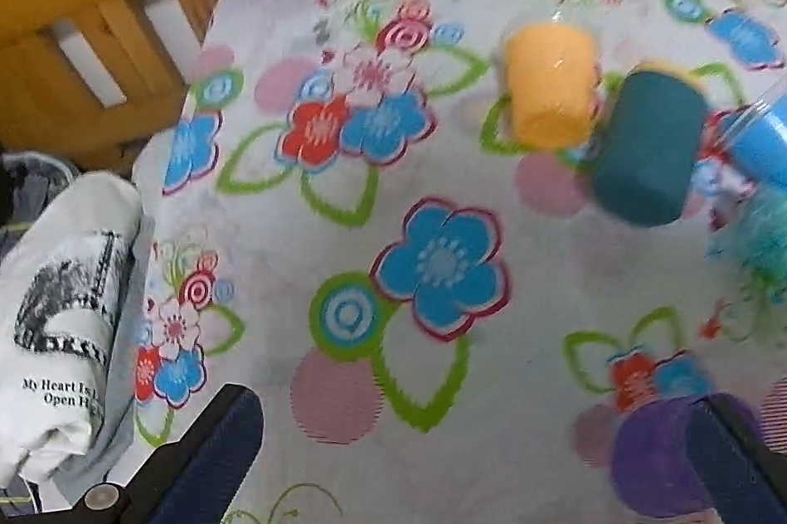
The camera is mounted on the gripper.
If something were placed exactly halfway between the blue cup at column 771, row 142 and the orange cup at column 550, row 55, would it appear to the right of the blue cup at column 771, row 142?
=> No
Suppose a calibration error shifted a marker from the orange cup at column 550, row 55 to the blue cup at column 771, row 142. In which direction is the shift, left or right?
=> Right
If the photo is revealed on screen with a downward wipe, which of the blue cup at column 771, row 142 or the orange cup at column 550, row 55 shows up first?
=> The orange cup
